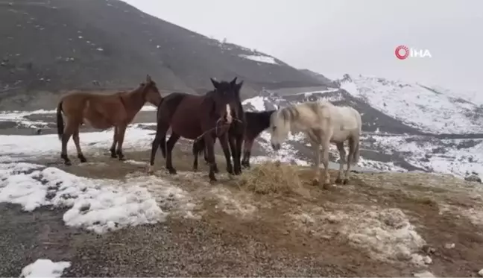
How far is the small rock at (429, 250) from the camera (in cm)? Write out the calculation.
Edge pixels: (422, 247), (435, 252)
Physical size: about 16.9 cm
Size in pixels = sqrt((435 - 422)^2 + (252 - 247)^2) = 14 px
Focal length: about 390 px
Distance = focal length * physical size / size in pixels = 390 * 16.9 / 14 = 470.8 cm
